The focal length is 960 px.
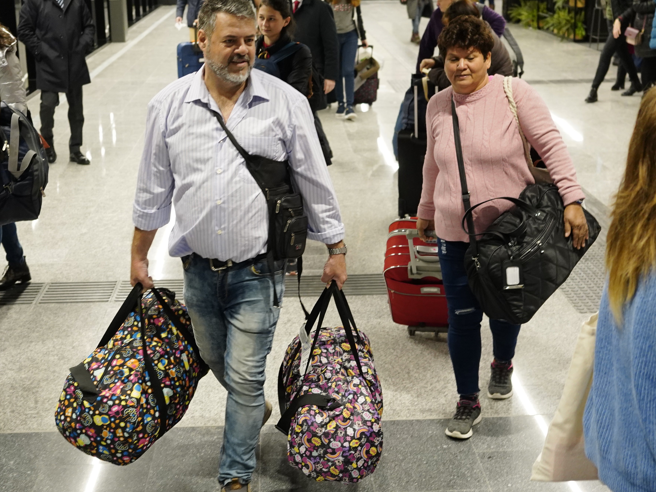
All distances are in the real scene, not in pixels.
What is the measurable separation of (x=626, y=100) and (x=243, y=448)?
9248 millimetres

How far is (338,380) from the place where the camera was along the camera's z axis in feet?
9.93

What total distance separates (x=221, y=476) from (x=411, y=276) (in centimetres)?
157

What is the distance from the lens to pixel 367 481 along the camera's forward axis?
3.38 m

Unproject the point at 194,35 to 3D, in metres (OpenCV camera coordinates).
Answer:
(-1.61, -2.52, 11.48)

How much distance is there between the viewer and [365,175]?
7.78 metres

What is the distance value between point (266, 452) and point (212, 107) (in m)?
1.37

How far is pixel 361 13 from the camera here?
15.0 meters

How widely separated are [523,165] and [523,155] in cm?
4

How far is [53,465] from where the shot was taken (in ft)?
11.4

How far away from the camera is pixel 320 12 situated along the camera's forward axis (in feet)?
22.4

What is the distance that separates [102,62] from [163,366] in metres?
13.3

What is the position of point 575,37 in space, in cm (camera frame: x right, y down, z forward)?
(454, -383, 1778)

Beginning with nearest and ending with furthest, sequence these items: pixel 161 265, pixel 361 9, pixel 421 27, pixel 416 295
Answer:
1. pixel 416 295
2. pixel 161 265
3. pixel 421 27
4. pixel 361 9

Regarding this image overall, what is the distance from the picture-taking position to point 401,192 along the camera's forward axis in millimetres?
6108

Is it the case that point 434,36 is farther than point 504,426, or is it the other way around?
point 434,36

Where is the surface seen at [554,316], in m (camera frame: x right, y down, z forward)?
(1.13, 0.35, 4.88)

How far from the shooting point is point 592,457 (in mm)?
1972

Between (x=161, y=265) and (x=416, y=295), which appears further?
(x=161, y=265)

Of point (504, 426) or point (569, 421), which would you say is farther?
point (504, 426)

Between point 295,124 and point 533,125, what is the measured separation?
93 centimetres

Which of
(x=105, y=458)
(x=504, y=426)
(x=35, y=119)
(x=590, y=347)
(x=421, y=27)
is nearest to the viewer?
(x=590, y=347)

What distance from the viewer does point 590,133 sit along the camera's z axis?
9.32 m
